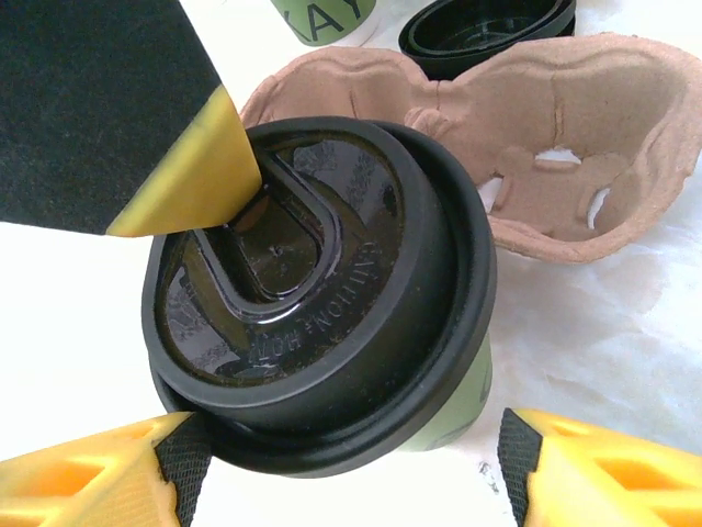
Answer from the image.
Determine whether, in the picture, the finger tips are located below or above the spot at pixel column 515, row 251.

below

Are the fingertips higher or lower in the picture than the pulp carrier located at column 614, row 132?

lower

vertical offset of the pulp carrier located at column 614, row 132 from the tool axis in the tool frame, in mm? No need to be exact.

up 43

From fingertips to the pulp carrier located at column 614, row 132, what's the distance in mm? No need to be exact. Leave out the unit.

186

